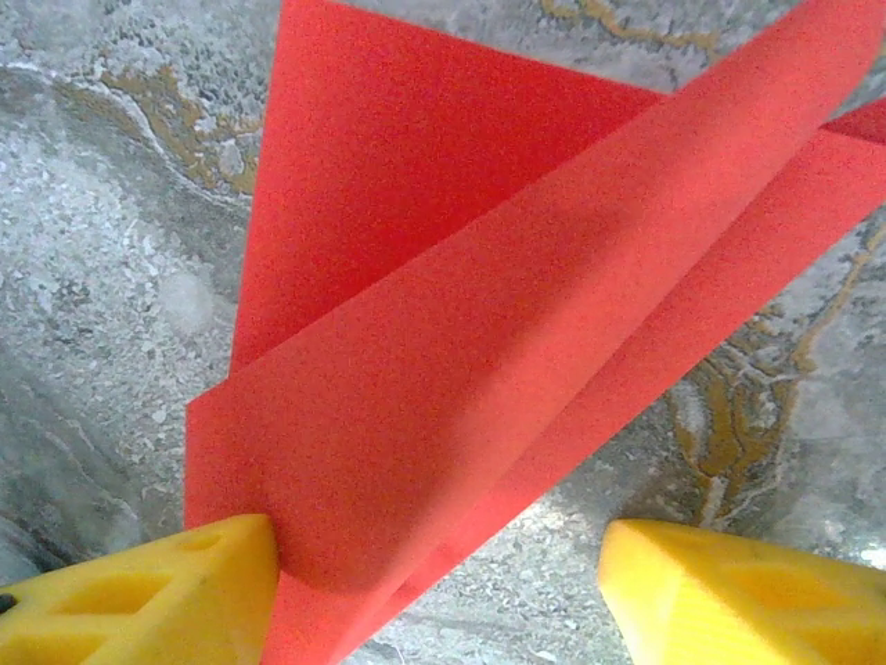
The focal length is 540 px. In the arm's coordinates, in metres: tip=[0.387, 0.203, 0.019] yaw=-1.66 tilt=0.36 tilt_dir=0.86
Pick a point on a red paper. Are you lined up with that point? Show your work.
Red paper: pixel (503, 245)
Going straight down, the gripper lands at: (450, 537)
Gap right in the image: about 0.010 m
Gap up in the image: about 0.050 m
Image right, in the arm's axes = (cos(yaw), sin(yaw)) = (cos(-1.66), sin(-1.66)) = (-0.089, -0.996)
Image up, in the arm's axes = (-sin(yaw), cos(yaw)) = (0.996, -0.089)
Move = gap right * image right + gap up * image up = 0.010 * (-0.089, -0.996) + 0.050 * (0.996, -0.089) = (0.049, -0.014) m
Goal = tip + move = (0.387, 0.203) + (0.049, -0.014) = (0.436, 0.189) m
Length of the move = sqrt(0.049^2 + (-0.014)^2) = 0.051 m
Lined up (within 0.02 m)? 0.051 >= 0.02, so no
